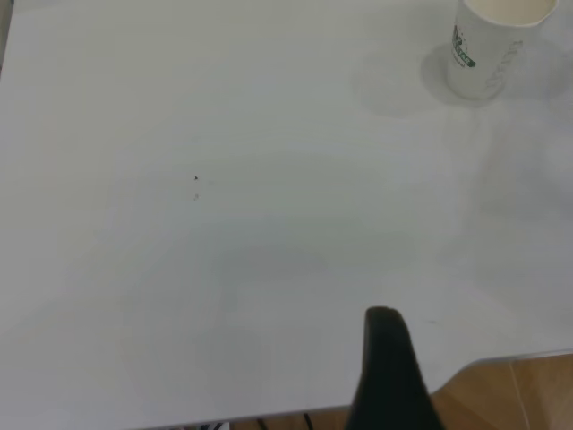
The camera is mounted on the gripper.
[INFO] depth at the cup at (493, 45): 50.1 cm
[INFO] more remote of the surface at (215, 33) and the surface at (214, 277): the surface at (215, 33)
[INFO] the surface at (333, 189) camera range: 55.3 cm
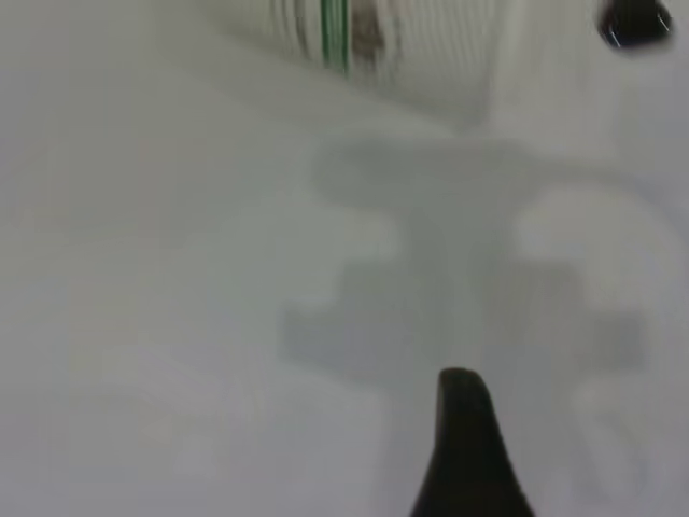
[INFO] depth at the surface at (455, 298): 31.4 cm
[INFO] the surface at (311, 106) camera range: 31.1 cm
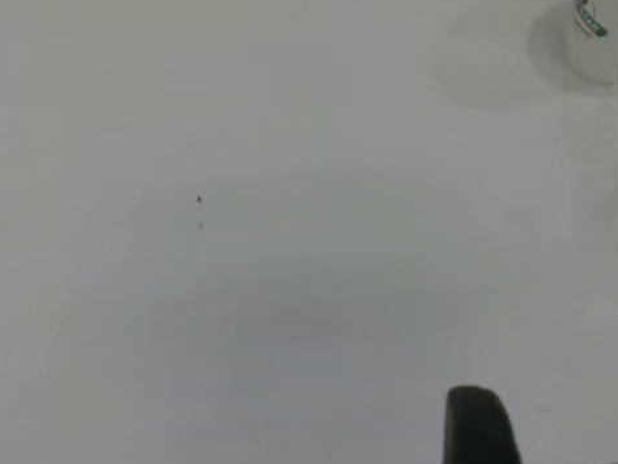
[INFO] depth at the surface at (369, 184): 56.4 cm
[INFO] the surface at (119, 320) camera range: 52.8 cm
